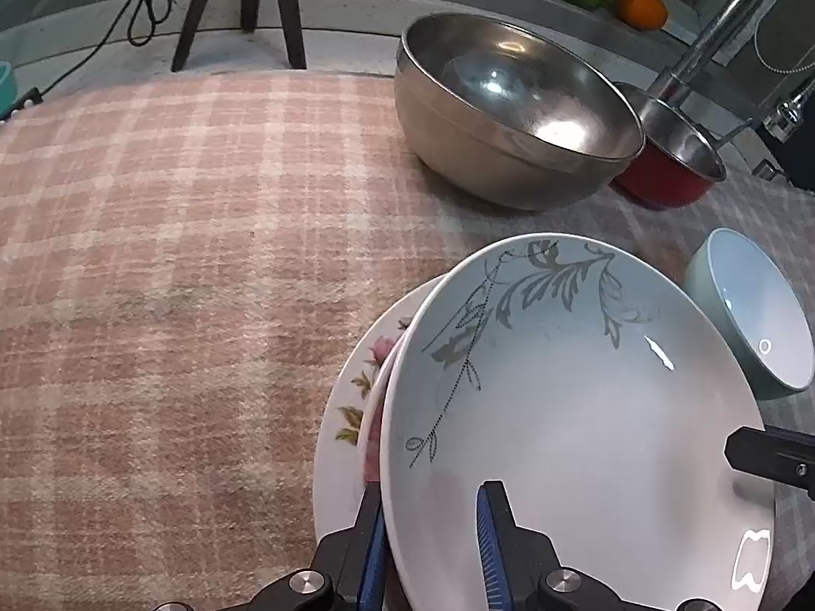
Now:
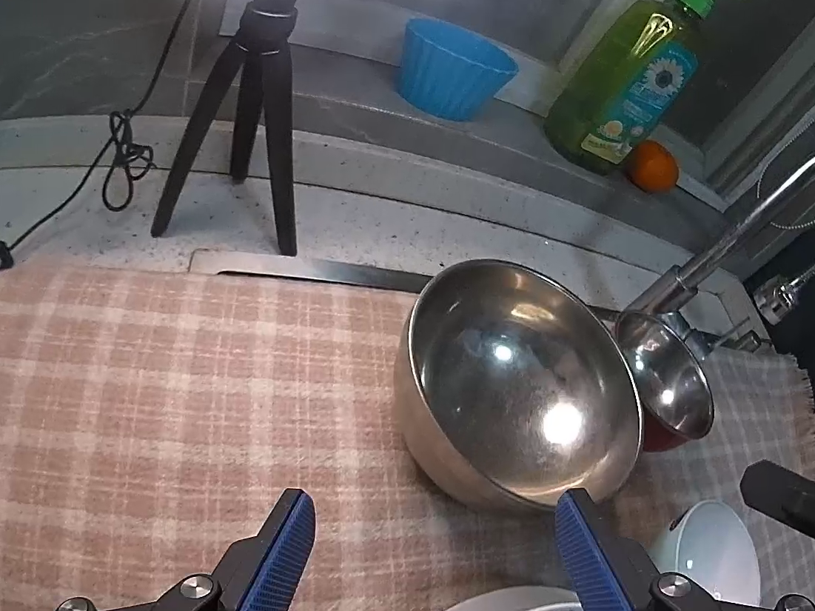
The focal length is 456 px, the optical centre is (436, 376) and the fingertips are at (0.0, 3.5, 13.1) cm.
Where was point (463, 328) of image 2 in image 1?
[453, 55]
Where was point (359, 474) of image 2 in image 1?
[367, 182]
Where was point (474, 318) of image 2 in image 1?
[463, 47]
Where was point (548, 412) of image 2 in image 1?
[549, 123]
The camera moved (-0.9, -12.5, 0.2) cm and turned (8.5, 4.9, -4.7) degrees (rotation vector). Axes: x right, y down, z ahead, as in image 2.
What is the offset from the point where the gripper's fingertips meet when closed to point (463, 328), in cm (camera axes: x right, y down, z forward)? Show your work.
In image 1: (453, 55)
Lens distortion: too large to triangulate
Depth by eye: about 25.2 cm
Right of the camera = (x - centre x) * depth / focal length = (463 - 436) * 25.2 / 456 = 1.5 cm
Down from the camera = (y - centre y) * depth / focal length = (328 - 376) * 25.2 / 456 = -2.7 cm
From the fingertips = (right, down, depth) - fingertips = (1.5, -2.7, 25.2) - (0.0, 3.5, 13.1) = (1.5, -6.2, 12.1) cm
Between the fingers? no
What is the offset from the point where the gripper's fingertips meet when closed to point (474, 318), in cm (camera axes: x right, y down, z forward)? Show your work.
In image 1: (463, 47)
Lens distortion: too large to triangulate
Depth by eye: about 25.5 cm
Right of the camera = (x - centre x) * depth / focal length = (474 - 436) * 25.5 / 456 = 2.1 cm
Down from the camera = (y - centre y) * depth / focal length = (318 - 376) * 25.5 / 456 = -3.2 cm
From the fingertips = (right, down, depth) - fingertips = (2.1, -3.2, 25.5) - (0.0, 3.5, 13.1) = (2.1, -6.7, 12.4) cm
Between the fingers? no
